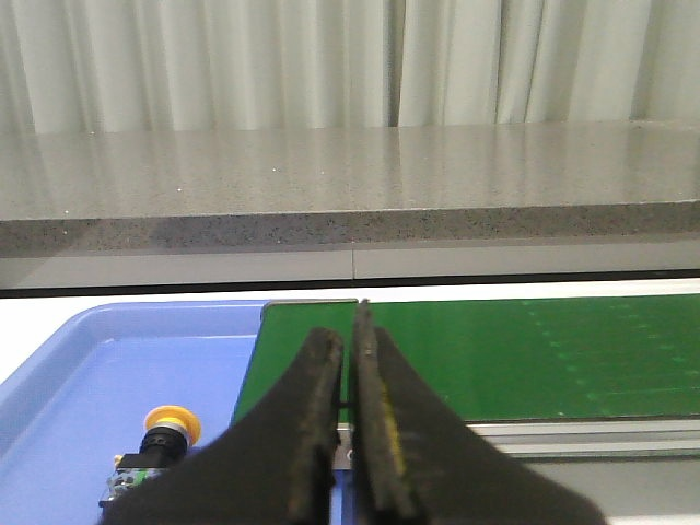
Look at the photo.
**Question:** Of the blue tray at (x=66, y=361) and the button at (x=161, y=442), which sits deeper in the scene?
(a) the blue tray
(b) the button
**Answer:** a

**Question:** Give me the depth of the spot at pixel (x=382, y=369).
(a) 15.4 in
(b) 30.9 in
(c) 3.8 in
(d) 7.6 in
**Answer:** c

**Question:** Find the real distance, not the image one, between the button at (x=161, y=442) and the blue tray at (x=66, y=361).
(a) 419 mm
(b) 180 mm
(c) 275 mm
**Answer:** b

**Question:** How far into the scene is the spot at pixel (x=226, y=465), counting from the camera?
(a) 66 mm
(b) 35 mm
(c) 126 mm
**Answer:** a

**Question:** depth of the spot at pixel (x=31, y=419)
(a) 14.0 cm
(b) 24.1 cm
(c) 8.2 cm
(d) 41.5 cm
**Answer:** d

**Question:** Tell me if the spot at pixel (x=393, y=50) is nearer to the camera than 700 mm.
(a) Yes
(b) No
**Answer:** b

